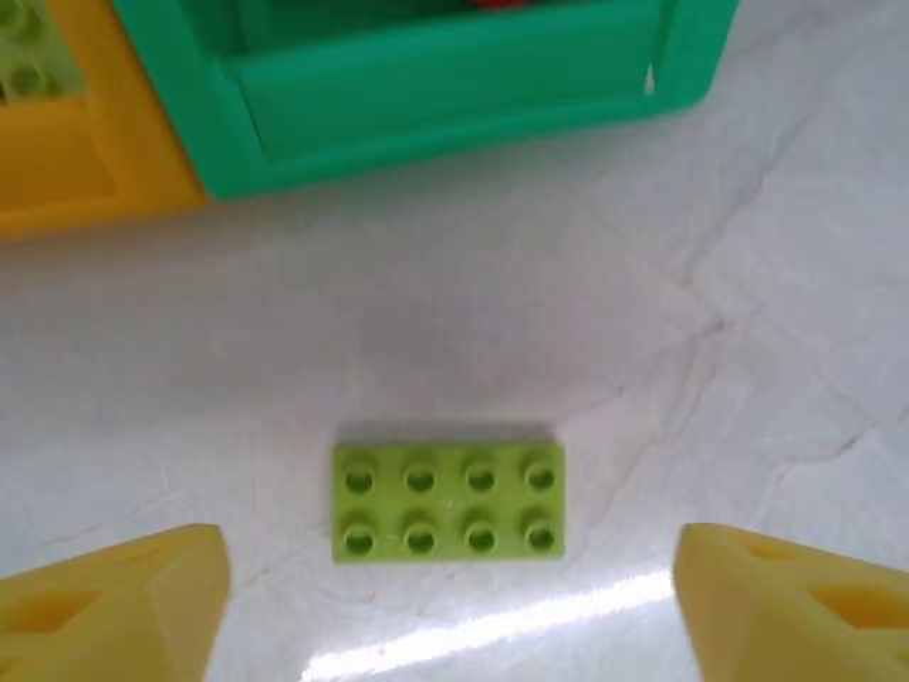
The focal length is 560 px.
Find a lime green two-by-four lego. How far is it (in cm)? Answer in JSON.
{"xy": [449, 502], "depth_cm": 15.3}
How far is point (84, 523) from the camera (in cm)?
15.4
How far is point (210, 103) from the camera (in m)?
0.11
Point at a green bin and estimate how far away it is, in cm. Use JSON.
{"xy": [426, 88], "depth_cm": 11.6}
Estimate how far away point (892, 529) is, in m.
0.17
